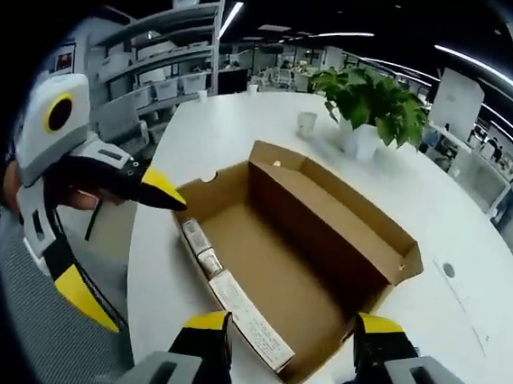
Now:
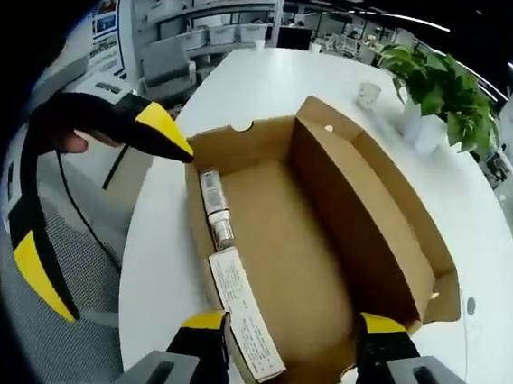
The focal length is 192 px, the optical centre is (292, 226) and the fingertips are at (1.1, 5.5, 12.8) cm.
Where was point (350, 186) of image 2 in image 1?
[306, 206]
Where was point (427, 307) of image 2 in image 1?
[397, 276]
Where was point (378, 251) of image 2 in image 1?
[343, 250]
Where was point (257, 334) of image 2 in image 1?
[264, 331]
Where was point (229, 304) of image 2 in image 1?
[235, 313]
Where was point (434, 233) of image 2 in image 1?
[387, 220]
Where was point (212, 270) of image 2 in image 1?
[214, 291]
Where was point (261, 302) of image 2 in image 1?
[260, 307]
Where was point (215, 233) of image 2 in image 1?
[206, 267]
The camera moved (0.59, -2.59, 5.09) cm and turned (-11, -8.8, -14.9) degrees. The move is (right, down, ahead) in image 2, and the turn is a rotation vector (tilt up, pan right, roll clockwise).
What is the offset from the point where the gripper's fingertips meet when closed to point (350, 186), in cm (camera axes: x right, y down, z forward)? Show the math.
In image 1: (306, 206)
Lens distortion: too large to triangulate
Depth by eye ≈ 18.6 cm
Right of the camera ≈ 6.0 cm
Down from the camera ≈ -4.1 cm
Offset = (right, down, depth) − fingertips = (6.0, -4.1, 18.6) − (1.1, 5.5, 12.8) = (4.9, -9.6, 5.8) cm
Would closing now pinch that exact spot? no
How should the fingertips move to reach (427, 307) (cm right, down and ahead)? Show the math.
In image 1: (397, 276)
Lens distortion: too large to triangulate
Depth by eye ≈ 15.3 cm
Right of the camera ≈ 14.5 cm
Down from the camera ≈ 8.7 cm
Offset = (right, down, depth) − fingertips = (14.5, 8.7, 15.3) − (1.1, 5.5, 12.8) = (13.4, 3.2, 2.5) cm
Would closing now pinch that exact spot? no
